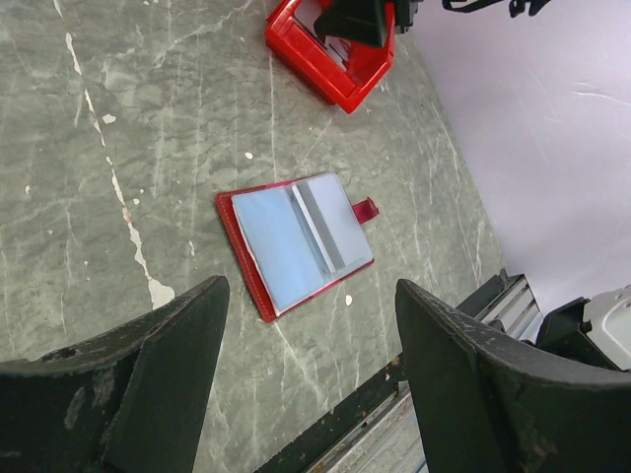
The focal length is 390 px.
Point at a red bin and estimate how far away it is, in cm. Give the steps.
Position in the image: (342, 78)
Edges: (276, 53), (392, 59)
Size in pixels = sqrt((392 - 276)^2 + (59 - 53)^2) = 116 px
True size ≈ 12.4 cm
Depth = focal length * true size / size in pixels = 390 * 12.4 / 116 = 41.7 cm
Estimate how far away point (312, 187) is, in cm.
35.5
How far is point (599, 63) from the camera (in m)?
0.565
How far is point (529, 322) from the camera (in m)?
0.653
